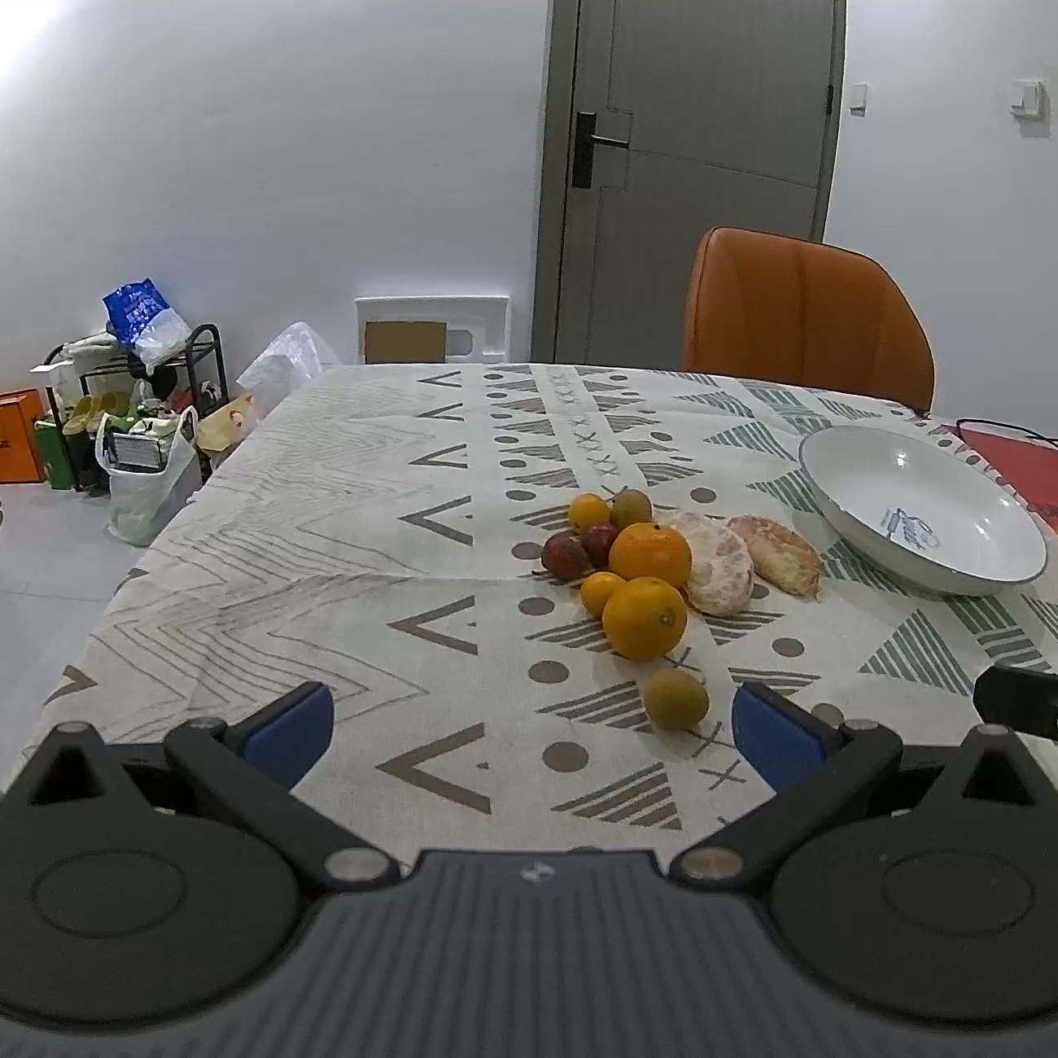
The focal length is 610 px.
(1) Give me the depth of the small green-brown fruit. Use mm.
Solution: 238 mm
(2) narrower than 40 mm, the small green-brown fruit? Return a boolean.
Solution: true
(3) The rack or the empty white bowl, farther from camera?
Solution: the rack
